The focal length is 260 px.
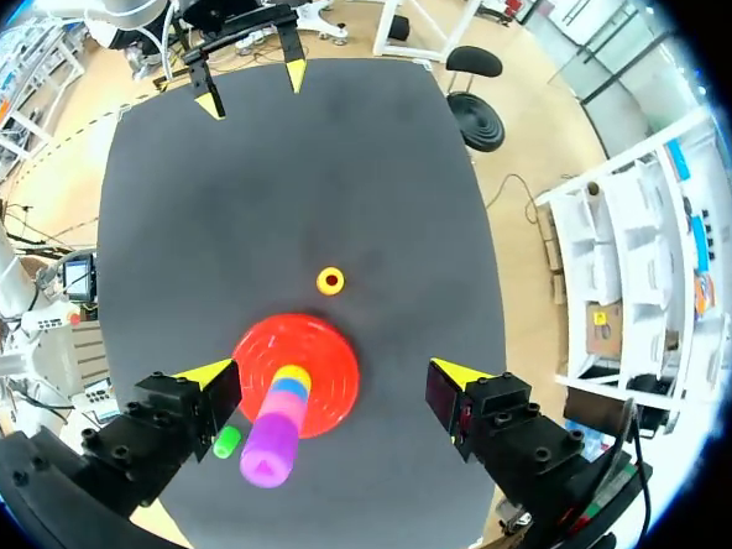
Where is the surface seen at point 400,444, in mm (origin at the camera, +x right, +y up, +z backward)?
(57, -259, -336)

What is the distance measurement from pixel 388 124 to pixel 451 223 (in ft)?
0.633

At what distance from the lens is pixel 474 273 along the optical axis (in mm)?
381

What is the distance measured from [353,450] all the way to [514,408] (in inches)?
13.35

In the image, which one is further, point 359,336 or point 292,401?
point 359,336

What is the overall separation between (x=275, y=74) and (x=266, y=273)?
1.219 ft

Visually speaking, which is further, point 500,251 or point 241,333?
point 500,251

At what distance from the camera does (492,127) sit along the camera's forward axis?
86.9cm

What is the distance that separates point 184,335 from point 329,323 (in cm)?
21.1

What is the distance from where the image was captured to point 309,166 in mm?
352

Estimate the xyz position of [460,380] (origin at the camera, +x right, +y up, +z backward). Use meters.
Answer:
(0.037, -0.041, -0.091)

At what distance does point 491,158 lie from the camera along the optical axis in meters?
1.284

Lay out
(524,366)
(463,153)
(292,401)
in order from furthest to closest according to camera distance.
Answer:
(524,366), (463,153), (292,401)

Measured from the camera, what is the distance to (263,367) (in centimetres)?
29.3

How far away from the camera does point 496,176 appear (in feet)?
4.188

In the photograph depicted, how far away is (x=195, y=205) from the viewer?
316 millimetres

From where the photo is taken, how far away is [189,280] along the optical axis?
307mm

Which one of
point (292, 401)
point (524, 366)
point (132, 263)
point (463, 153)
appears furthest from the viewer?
point (524, 366)

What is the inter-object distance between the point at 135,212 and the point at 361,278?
1.267 ft

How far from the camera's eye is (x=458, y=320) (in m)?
0.369

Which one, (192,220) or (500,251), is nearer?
(192,220)

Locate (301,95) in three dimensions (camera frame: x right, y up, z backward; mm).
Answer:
(-104, 306, -361)

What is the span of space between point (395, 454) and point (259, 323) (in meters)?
0.286
